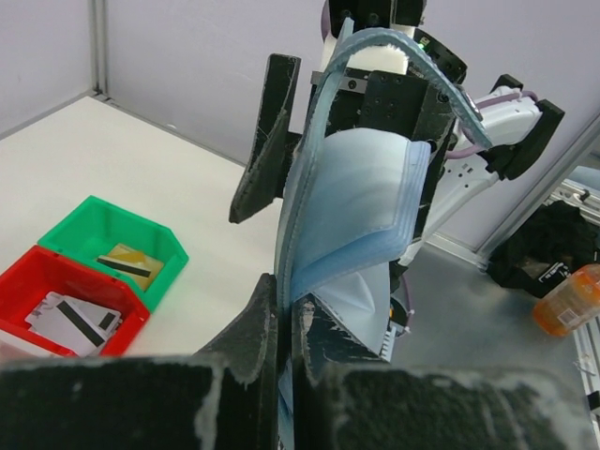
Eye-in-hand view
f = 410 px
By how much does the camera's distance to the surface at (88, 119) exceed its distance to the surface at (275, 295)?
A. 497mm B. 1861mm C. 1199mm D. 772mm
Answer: D.
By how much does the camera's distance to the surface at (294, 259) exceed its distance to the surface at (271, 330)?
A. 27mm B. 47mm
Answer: A.
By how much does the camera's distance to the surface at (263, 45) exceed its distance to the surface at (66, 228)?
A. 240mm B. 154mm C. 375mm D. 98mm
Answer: A.
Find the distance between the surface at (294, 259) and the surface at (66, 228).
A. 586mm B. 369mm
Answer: A.
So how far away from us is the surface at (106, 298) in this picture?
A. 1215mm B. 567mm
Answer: B.
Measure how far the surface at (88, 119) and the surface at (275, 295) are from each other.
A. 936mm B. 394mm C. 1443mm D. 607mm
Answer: A.
